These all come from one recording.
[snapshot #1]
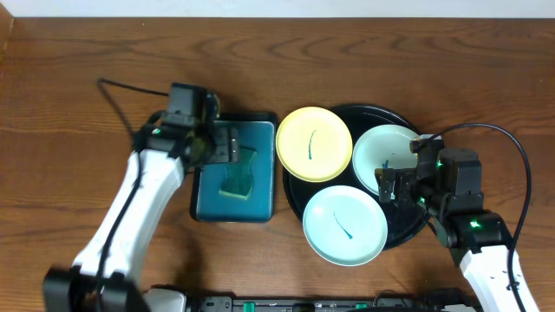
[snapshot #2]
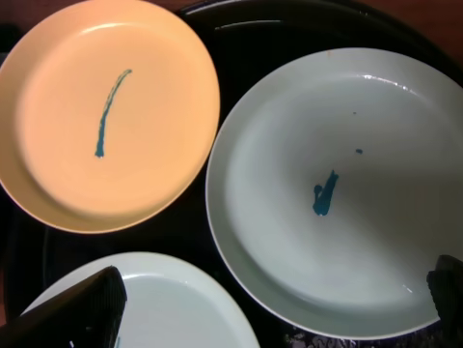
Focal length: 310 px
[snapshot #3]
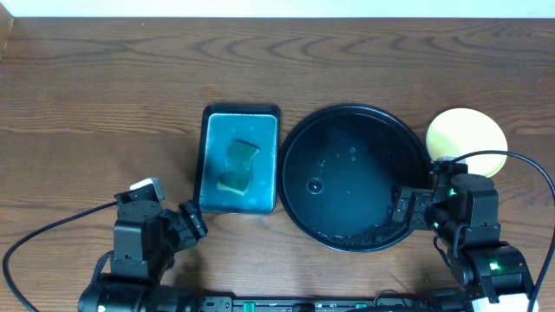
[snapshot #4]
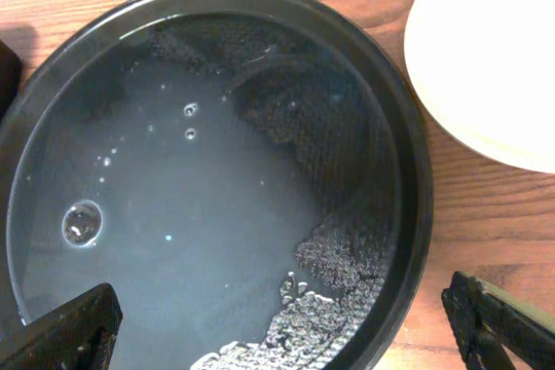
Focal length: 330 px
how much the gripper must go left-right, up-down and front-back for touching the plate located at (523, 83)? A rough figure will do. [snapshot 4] right 18 centimetres, up 4 centimetres and forward 17 centimetres
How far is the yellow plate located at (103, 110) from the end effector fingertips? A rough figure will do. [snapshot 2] 22 centimetres
